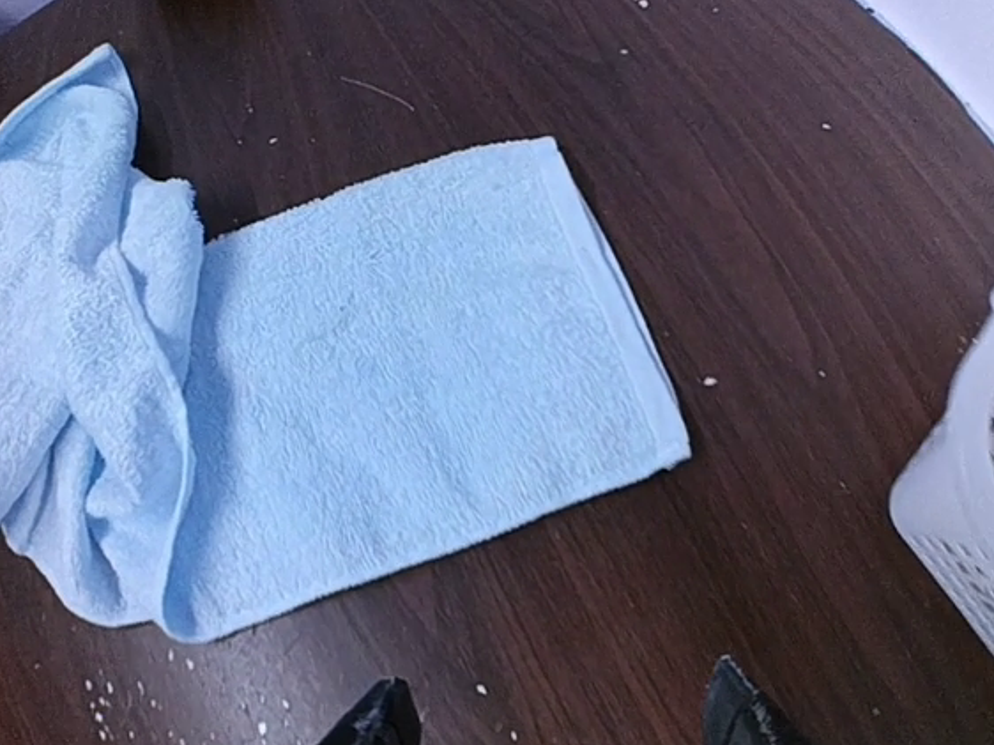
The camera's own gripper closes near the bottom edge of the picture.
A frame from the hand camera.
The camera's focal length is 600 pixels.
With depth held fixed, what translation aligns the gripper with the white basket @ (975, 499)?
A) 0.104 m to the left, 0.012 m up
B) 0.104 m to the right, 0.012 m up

B) 0.104 m to the right, 0.012 m up

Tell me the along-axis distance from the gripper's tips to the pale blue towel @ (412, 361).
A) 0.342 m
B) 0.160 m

B) 0.160 m

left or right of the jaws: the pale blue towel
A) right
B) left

B) left

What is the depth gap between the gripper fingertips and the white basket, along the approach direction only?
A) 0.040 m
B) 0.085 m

A) 0.040 m

